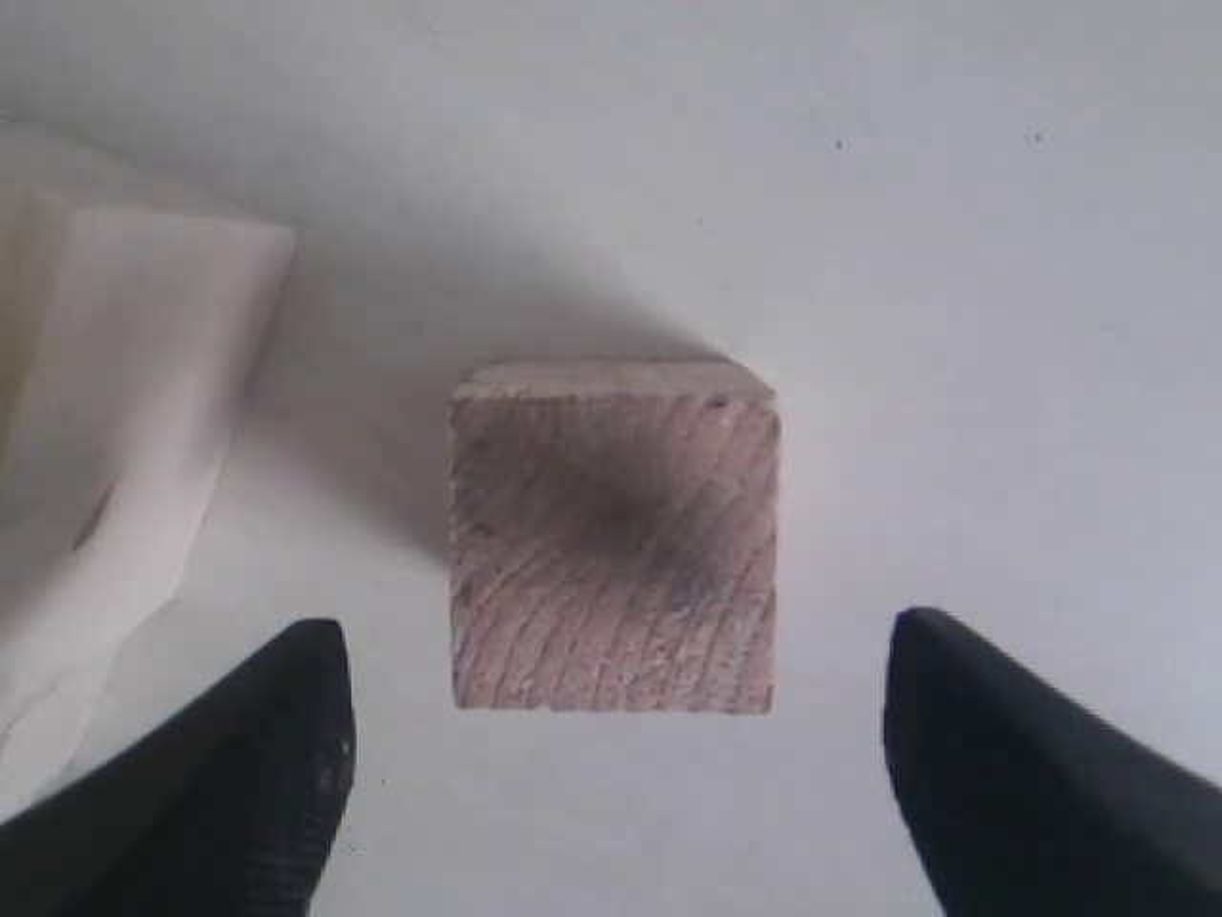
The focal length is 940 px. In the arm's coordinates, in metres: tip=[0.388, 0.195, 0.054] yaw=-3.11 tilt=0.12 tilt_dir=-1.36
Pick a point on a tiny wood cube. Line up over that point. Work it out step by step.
Tiny wood cube: pixel (613, 520)
Where the gripper would land: (618, 607)
Gap right in the image ≈ -0.002 m
Gap up in the image ≈ 0.014 m
Image right, in the arm's axes = (cos(yaw), sin(yaw)) = (cos(-3.11), sin(-3.11)) = (-1.000, -0.032)
Image up, in the arm's axes = (-sin(yaw), cos(yaw)) = (0.032, -1.000)
Move = gap right × image right + gap up × image up = -0.002 × (-1.000, -0.032) + 0.014 × (0.032, -1.000) = (0.002, -0.014) m
Goal = tip + move = (0.388, 0.195) + (0.002, -0.014) = (0.390, 0.181) m
Distance to move = √(0.002² + (-0.014)²) = 0.014 m
Lined up before moving (within 0.02 m)? 0.014 < 0.02, so yes
